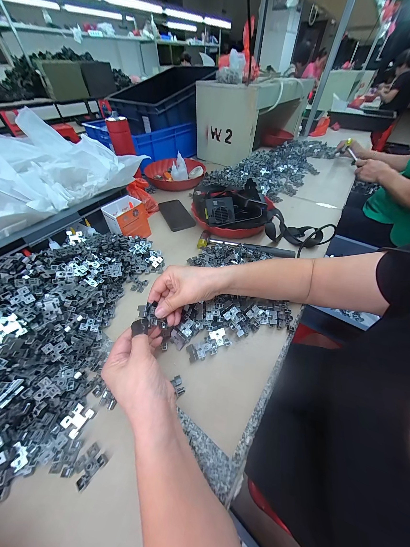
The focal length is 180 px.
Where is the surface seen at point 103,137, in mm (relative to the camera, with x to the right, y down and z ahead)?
(-453, -608, 809)

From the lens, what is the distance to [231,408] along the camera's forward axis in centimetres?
26.4

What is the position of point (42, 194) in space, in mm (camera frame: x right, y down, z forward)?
(-331, -161, 370)

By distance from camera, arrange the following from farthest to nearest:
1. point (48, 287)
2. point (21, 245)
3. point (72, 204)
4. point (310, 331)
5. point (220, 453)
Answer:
point (310, 331) > point (72, 204) > point (21, 245) > point (48, 287) > point (220, 453)

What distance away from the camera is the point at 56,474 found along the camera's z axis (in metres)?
0.218

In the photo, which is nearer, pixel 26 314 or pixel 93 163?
pixel 26 314

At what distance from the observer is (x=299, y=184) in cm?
77.1

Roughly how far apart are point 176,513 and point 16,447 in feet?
0.722

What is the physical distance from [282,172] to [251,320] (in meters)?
0.782

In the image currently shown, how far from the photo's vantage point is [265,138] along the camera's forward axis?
1.022m

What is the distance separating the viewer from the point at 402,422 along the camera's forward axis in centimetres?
33.0

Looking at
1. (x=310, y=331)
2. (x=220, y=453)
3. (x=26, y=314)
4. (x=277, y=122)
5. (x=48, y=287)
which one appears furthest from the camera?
(x=277, y=122)

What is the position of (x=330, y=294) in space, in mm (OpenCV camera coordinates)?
(210, 35, 303)

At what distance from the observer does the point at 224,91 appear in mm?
729

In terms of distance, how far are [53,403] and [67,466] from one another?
74mm

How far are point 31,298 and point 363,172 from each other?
1214 mm

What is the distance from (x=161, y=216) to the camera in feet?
2.006

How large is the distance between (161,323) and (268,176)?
73.2 centimetres

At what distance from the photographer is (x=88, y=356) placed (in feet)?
1.002

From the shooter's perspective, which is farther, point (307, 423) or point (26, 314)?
point (307, 423)

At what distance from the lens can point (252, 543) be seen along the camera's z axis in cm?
47.5

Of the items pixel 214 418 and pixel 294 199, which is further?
pixel 294 199

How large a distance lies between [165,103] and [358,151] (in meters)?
1.016
